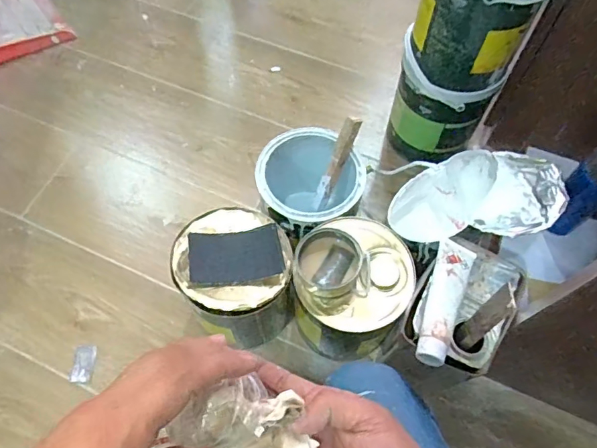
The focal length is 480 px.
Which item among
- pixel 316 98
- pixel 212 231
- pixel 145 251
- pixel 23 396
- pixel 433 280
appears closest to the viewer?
pixel 433 280

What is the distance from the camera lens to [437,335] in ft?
1.77

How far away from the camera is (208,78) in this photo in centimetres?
105.8

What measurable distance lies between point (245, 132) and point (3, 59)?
59.2 centimetres

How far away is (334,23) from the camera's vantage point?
3.673 feet

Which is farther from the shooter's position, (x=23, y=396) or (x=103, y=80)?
(x=103, y=80)

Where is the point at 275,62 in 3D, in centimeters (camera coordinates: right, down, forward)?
(-5.1, -36.6, 107.8)

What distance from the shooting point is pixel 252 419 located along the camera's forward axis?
0.982 feet

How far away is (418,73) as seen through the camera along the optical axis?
76.0 centimetres

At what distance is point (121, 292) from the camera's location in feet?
2.80

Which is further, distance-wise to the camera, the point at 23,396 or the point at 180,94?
the point at 180,94

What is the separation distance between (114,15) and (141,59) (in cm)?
16.4

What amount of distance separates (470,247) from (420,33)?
1.097ft

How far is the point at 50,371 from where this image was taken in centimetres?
78.3

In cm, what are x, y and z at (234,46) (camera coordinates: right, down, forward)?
(-14.8, -41.2, 110.7)

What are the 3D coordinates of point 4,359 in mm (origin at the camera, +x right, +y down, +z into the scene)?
(-494, 227, 797)

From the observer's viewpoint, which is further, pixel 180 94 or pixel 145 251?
pixel 180 94

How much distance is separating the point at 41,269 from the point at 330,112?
64.3 centimetres

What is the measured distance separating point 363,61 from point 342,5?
186 mm

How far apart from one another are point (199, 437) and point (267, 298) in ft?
1.08

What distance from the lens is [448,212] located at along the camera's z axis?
2.433ft

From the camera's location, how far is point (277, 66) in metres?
1.06

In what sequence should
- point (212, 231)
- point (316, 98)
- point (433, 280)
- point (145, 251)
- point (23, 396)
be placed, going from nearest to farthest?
point (433, 280) < point (212, 231) < point (23, 396) < point (145, 251) < point (316, 98)
